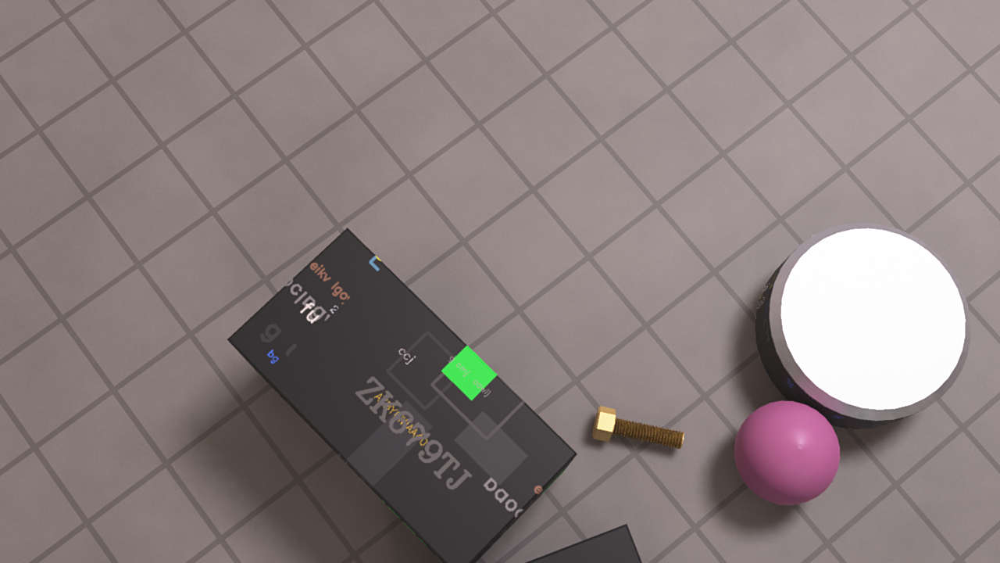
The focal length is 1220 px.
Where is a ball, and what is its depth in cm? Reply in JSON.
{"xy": [787, 453], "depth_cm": 48.7}
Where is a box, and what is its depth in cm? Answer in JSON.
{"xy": [403, 400], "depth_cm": 45.8}
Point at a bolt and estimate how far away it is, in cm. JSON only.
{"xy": [633, 430], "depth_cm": 52.1}
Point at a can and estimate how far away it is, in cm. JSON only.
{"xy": [863, 325], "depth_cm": 50.8}
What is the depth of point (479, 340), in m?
0.538
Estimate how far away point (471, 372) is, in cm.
46.2
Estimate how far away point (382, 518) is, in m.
0.518
